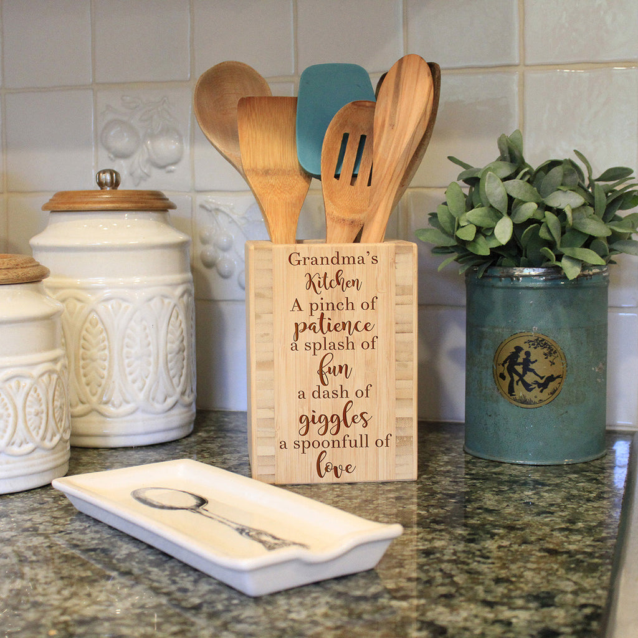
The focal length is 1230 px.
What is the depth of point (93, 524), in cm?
86.3
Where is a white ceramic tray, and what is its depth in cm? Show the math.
Pixel: (230, 525)
Edges: (52, 481), (378, 558)
Size in the image = sqrt((378 - 52)^2 + (558 - 481)^2) = 335 px
Actual size ≈ 22.2 cm
Distance from the camera = focal length * actual size / size in the image = 1230 * 22.2 / 335 = 81.5 cm
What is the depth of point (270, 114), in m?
0.948
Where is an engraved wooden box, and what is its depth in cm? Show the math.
Pixel: (331, 362)
Edges: (329, 245), (334, 480)
Size in the image = sqrt((334 - 329)^2 + (480 - 245)^2) = 235 px
Actual size ≈ 17.5 cm
Distance from the camera = focal length * actual size / size in the image = 1230 * 17.5 / 235 = 91.6 cm
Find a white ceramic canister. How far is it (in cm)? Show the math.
Pixel: (123, 313)
Edges: (101, 171), (141, 445)
Size in the image = sqrt((141 - 101)^2 + (445 - 171)^2) = 277 px
Actual size ≈ 23.1 cm
Distance from the camera = focal length * actual size / size in the image = 1230 * 23.1 / 277 = 102.6 cm
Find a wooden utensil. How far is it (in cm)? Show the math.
Pixel: (397, 136)
Edges: (370, 242), (416, 55)
Size in the image = sqrt((416 - 370)^2 + (242 - 55)^2) = 193 px
Actual size ≈ 14.3 cm
Distance from the camera = focal length * actual size / size in the image = 1230 * 14.3 / 193 = 91.1 cm
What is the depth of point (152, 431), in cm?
105.2
